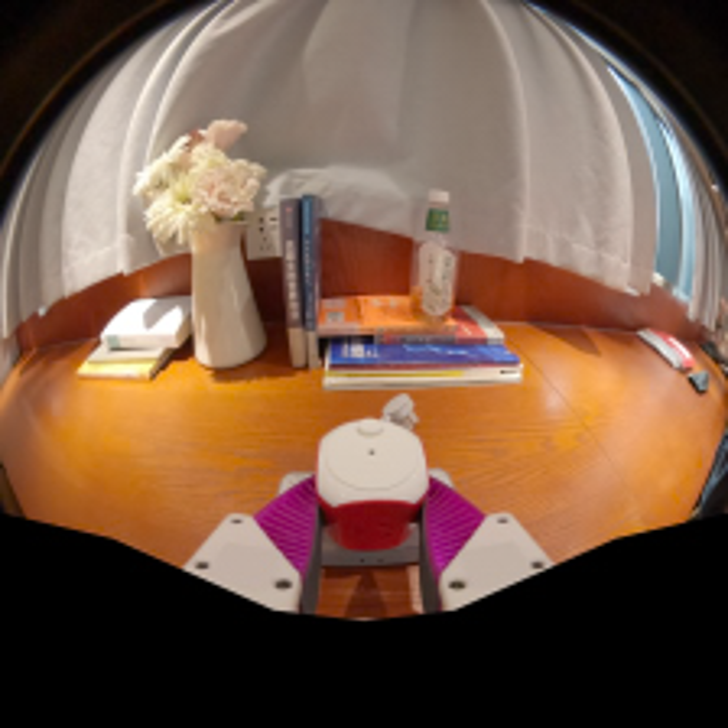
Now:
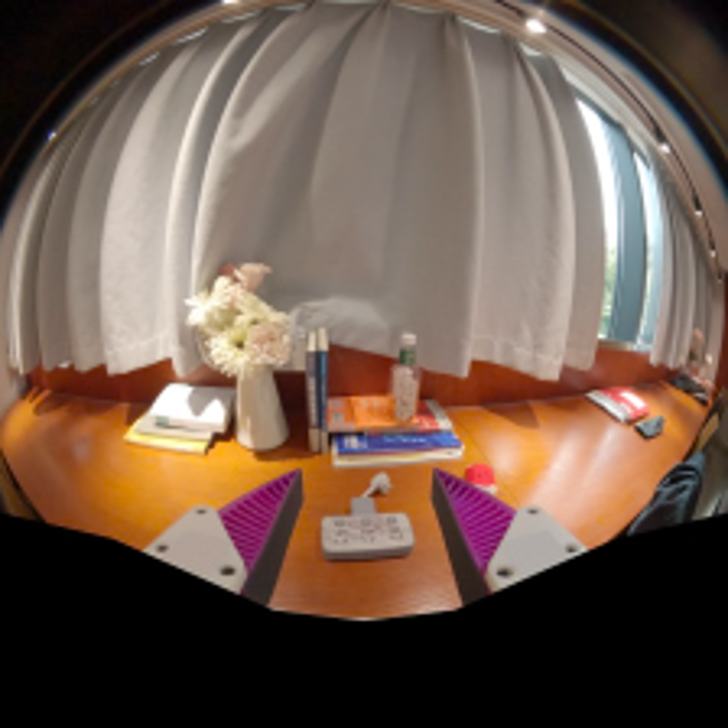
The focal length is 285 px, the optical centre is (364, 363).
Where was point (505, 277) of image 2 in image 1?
[552, 161]
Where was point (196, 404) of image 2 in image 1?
[152, 317]
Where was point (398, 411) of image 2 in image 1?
[426, 302]
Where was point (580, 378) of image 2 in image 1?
[629, 314]
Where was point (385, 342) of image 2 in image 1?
[404, 218]
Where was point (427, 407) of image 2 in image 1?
[464, 313]
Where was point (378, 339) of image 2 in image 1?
[395, 214]
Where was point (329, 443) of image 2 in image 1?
[321, 353]
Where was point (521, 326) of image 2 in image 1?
[578, 219]
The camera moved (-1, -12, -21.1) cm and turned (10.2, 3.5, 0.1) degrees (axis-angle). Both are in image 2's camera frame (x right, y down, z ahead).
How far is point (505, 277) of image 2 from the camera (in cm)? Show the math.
Match in image 1: (552, 161)
Lens distortion: too large to triangulate
Depth ≈ 66.9 cm
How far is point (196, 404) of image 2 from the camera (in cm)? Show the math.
Match in image 1: (152, 317)
Lens distortion: too large to triangulate
Depth ≈ 62.2 cm
